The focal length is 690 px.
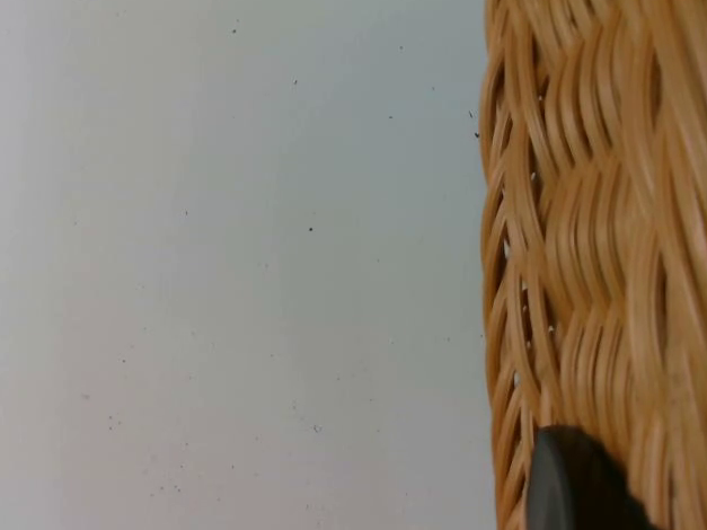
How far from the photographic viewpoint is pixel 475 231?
0.323 m

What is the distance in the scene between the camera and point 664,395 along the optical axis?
0.272ft

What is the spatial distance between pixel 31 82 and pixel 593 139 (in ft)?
0.784

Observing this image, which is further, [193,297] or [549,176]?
[193,297]

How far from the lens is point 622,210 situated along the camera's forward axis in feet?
0.312

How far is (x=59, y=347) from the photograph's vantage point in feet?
0.831

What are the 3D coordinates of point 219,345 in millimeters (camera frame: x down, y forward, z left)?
(32, 272, 53)

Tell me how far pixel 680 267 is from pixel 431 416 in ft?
0.735

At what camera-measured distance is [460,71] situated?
1.121 ft

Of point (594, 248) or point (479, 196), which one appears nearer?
point (594, 248)

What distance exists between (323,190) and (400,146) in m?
0.046

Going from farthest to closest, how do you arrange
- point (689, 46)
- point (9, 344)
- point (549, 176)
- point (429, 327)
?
point (429, 327), point (9, 344), point (549, 176), point (689, 46)

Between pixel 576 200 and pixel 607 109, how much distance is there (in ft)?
0.045

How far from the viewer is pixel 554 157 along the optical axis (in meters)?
0.112

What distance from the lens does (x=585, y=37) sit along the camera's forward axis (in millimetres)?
105

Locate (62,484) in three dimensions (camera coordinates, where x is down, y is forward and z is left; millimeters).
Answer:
(77, 244, 102)

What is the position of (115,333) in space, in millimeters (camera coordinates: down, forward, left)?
(26, 261, 89)

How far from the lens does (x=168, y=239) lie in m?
0.275

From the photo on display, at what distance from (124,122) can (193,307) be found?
3.13 inches

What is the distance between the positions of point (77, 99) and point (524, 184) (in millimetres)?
217

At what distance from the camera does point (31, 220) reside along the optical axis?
0.260 metres

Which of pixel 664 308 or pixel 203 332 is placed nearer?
pixel 664 308

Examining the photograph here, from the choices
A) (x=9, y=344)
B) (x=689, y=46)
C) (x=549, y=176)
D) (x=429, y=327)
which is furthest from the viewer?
(x=429, y=327)
